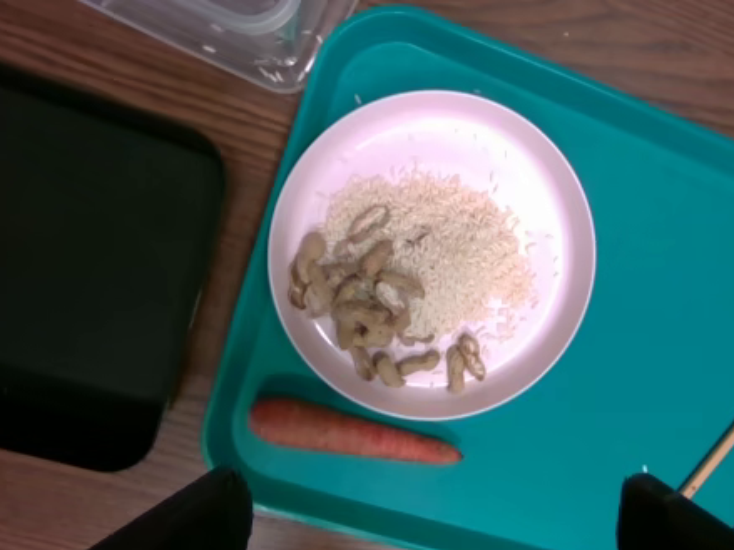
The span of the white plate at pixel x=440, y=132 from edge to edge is 0.185 m.
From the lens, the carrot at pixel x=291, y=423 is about 0.306 m away.
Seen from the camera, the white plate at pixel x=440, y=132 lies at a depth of 0.310 m.
